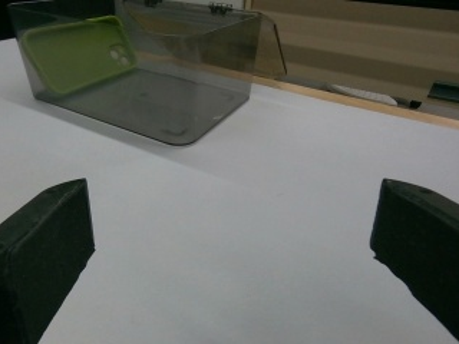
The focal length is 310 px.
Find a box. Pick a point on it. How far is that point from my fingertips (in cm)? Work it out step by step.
Where the fingertips would meet: at (227, 189), depth ≈ 11.2 cm
Box: at (145, 68), depth ≈ 25.7 cm
Forward = object depth − fingertip depth = 25.7 − 11.2 = 14.5 cm
Right of the fingertips ≈ -5.6 cm
Down from the fingertips ≈ -9.2 cm
Total distance = √(forward² + right² + down²) = √(14.5² + (-5.6)² + (-9.2)²) = 18.1 cm
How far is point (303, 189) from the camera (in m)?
0.245
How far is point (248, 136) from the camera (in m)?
0.311
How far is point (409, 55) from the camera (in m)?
1.169
